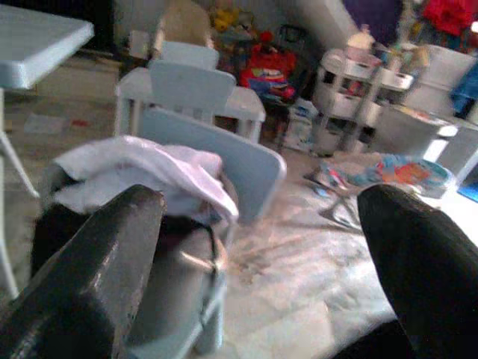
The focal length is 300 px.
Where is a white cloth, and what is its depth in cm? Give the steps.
Location: (107, 166)
Edge pixels: (66, 172), (220, 182)
Apparent size = sqrt((220 - 66)**2 + (182 - 172)**2) = 154 px
Real size ~ 26.2 cm
Depth = focal length * real size / apparent size = 300 * 26.2 / 154 = 51.0 cm
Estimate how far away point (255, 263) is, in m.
1.232
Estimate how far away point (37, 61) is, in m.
0.577
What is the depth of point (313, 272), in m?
1.252
